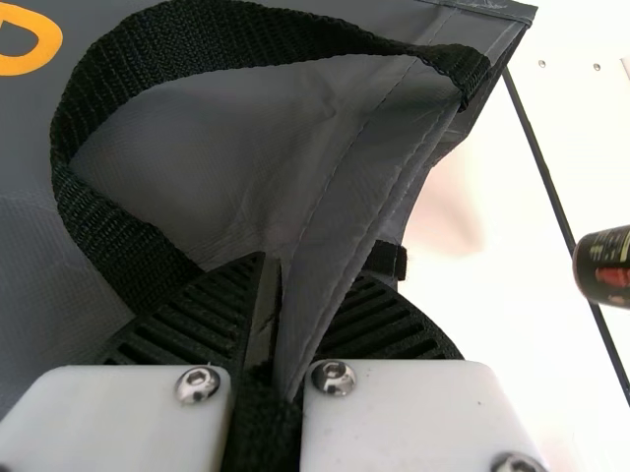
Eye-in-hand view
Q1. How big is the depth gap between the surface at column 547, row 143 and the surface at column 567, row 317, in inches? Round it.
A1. 3 inches

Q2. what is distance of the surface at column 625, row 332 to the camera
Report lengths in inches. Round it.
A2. 19 inches

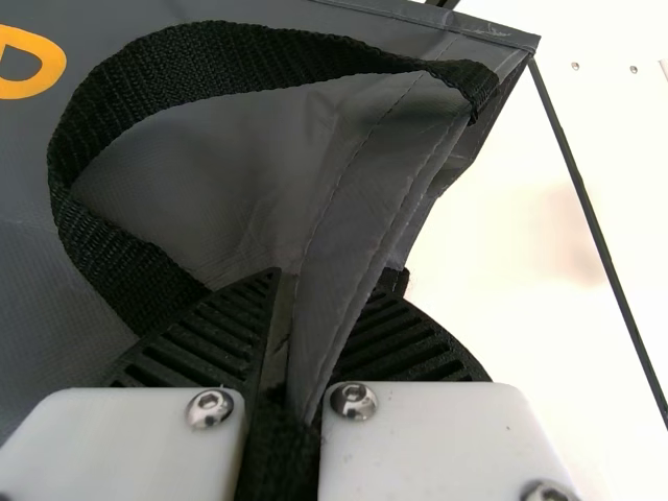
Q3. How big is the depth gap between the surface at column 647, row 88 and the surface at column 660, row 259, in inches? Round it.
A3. 4 inches

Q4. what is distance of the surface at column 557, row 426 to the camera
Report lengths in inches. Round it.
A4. 15 inches

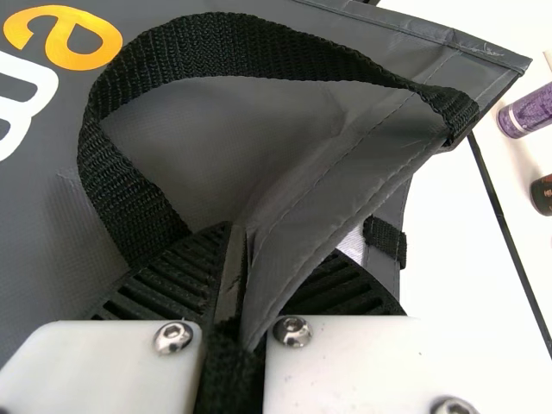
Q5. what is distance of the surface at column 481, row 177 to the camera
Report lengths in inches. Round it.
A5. 19 inches

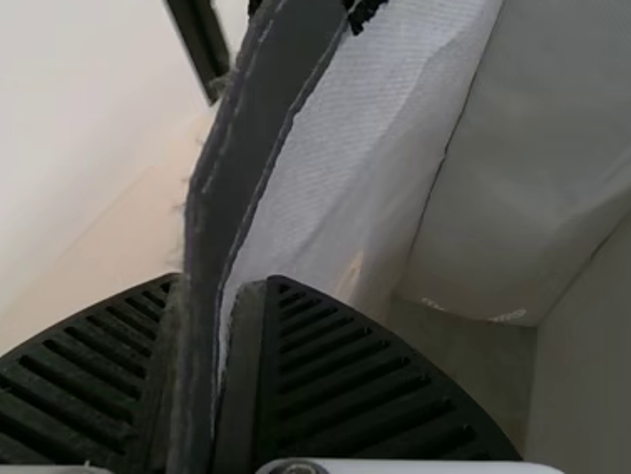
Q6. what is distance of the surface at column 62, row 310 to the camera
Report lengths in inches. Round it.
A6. 20 inches

